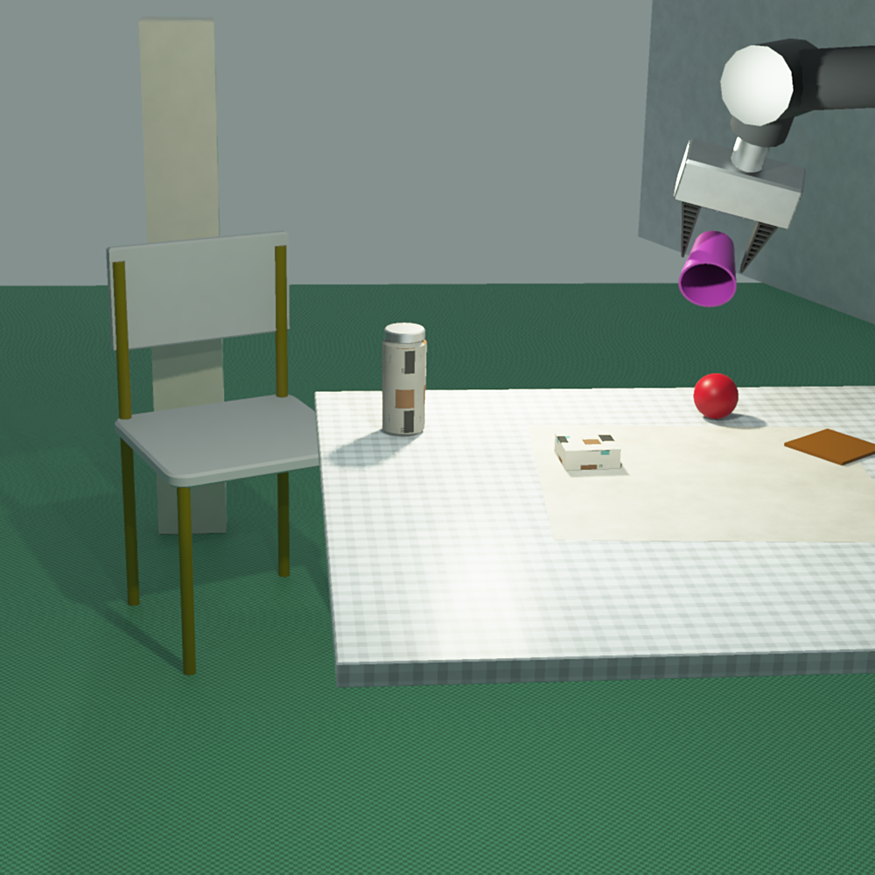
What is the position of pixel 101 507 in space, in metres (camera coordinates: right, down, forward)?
(-0.897, 0.185, 4.509)

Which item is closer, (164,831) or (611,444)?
(611,444)

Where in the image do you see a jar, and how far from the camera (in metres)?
(403, 380), 2.359 metres

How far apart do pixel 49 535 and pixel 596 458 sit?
2.39 meters

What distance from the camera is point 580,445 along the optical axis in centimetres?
228.7

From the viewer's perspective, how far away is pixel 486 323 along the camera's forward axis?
246.66 inches

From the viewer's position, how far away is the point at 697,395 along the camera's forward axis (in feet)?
8.11

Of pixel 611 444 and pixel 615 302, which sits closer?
pixel 611 444

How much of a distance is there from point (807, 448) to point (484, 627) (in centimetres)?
73.8

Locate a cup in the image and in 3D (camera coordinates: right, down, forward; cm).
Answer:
(710, 270), at (36.1, -22.1, 223.8)

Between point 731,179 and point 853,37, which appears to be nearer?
point 731,179

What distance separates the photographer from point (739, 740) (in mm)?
3411

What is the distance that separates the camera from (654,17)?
732.1 cm

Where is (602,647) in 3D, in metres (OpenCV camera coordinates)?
(0.174, 0.221, 1.787)

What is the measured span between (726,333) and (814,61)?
429.2 centimetres

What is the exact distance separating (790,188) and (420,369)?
58.3 cm

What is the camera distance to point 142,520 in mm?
4429

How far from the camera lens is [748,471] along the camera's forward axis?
2.29 meters

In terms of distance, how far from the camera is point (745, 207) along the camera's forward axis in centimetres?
209.9
